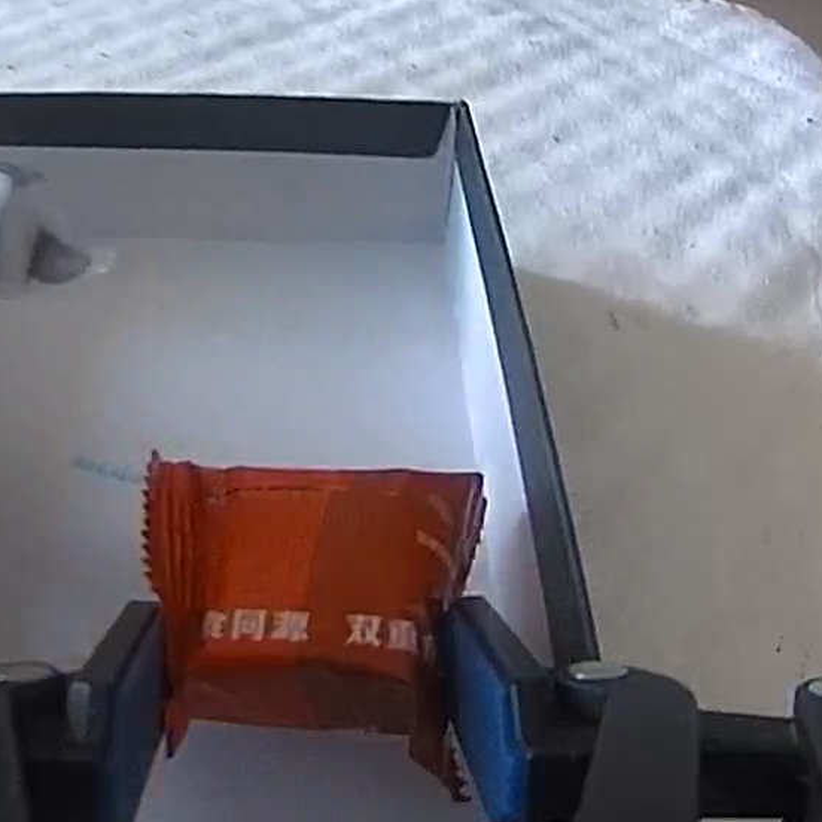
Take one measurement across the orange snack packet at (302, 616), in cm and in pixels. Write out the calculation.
True size ≈ 3.5 cm
Endpoints: (292, 729), (317, 468)
Apparent size = √((317 - 292)² + (729 - 468)²) = 262 px
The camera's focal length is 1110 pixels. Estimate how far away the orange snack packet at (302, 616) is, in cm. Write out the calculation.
Depth = focal length × true size / apparent size = 1110 × 3.5 / 262 = 14.8 cm
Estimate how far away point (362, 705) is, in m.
0.13
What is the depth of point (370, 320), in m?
0.27
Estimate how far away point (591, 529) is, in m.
0.22
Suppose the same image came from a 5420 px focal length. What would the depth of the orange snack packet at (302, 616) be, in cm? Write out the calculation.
Depth = focal length × true size / apparent size = 5420 × 3.5 / 262 = 72.4 cm
